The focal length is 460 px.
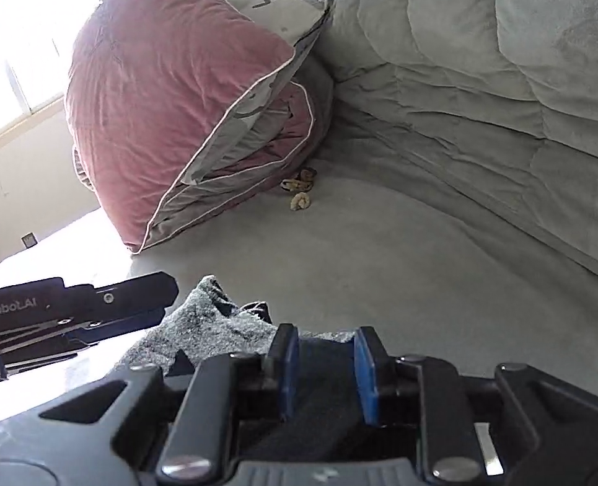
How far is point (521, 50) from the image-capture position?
0.921ft

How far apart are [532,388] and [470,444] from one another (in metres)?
0.02

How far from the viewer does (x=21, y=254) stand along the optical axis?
1372 mm

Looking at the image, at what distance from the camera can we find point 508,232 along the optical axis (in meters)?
0.36

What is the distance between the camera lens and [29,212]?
233.9cm

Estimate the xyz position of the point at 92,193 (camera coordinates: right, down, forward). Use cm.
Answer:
(-116.5, -27.0, 239.8)

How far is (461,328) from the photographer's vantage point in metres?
0.32

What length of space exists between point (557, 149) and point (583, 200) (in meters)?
0.05

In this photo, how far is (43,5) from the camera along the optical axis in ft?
6.92

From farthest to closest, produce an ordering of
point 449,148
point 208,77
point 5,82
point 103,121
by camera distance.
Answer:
1. point 5,82
2. point 103,121
3. point 208,77
4. point 449,148

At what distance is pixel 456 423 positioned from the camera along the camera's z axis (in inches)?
2.62

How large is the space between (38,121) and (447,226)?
2.51 m

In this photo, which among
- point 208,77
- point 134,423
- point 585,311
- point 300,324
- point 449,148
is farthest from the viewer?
point 208,77

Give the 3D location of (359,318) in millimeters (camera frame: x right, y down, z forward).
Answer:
(50, 63, 381)

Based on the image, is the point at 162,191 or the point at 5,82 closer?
the point at 162,191

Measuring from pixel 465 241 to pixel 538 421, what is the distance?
0.34 metres

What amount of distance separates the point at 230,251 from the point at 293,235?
0.322 ft

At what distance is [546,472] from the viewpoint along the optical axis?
51 millimetres

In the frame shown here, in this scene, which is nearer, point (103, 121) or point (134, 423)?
point (134, 423)

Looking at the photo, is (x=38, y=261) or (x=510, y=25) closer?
(x=510, y=25)

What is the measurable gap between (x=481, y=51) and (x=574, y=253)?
0.18 metres

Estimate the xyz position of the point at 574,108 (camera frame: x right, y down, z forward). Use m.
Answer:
(0.187, -0.091, 0.265)

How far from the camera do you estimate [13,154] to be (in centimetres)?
223.5
